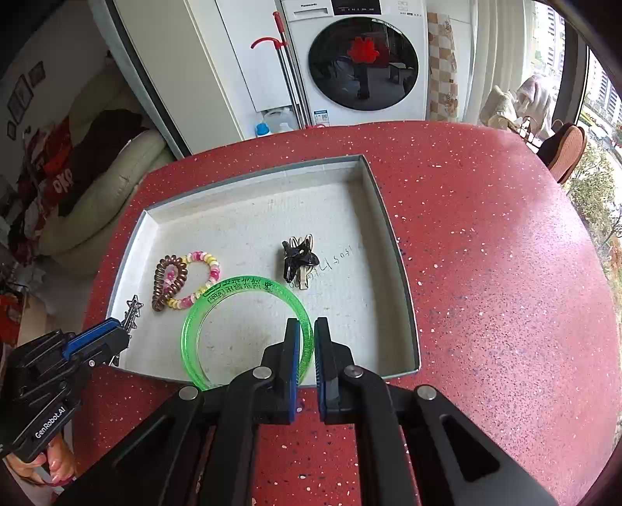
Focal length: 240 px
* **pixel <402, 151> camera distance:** 272 mm
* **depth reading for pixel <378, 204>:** 195 mm
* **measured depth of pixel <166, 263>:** 231 mm
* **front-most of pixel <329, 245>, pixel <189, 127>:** pixel <329, 245>
